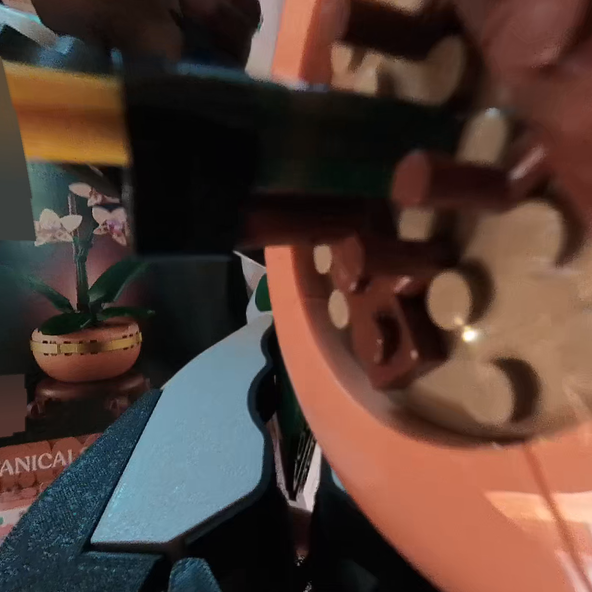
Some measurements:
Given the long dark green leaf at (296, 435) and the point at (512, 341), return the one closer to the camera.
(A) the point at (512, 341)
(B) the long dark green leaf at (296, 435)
A
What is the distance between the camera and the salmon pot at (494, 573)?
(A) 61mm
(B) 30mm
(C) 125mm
B
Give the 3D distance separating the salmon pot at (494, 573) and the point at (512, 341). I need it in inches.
0.8in
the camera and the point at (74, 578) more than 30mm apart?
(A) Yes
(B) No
A
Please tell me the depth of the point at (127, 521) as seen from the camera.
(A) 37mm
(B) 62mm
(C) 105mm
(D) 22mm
B
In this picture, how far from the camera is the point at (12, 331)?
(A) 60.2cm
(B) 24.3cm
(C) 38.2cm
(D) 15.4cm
B
